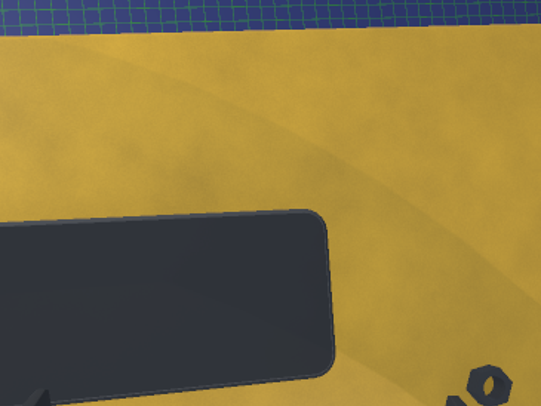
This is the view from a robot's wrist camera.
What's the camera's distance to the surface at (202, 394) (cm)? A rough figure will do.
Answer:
Approximately 22 centimetres.
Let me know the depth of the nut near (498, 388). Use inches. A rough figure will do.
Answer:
Approximately 9 inches.
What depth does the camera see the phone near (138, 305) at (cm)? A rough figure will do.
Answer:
Approximately 21 centimetres.
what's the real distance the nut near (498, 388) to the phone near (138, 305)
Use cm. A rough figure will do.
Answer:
Approximately 16 centimetres.
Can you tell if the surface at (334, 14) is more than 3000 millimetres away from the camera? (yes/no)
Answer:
No.
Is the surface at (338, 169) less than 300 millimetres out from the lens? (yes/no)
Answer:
Yes.
